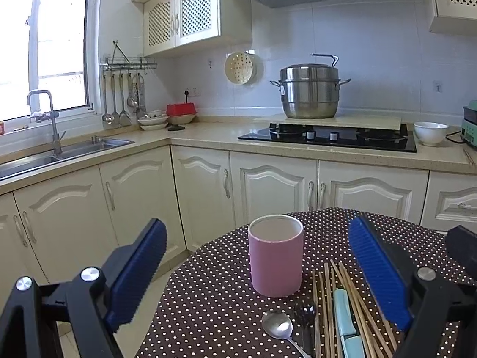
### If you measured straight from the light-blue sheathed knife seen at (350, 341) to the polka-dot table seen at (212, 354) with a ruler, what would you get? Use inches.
Around 6.6 in.

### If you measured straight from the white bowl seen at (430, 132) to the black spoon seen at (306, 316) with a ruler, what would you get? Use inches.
Around 31.8 in.

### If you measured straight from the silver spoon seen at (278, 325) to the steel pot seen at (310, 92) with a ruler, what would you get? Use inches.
Around 36.5 in.

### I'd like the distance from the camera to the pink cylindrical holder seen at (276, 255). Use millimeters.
It's roughly 334 mm from the lens.

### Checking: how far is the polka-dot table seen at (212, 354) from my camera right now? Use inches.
I'd say 9.5 in.

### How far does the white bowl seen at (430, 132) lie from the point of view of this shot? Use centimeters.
Approximately 79.3 cm.

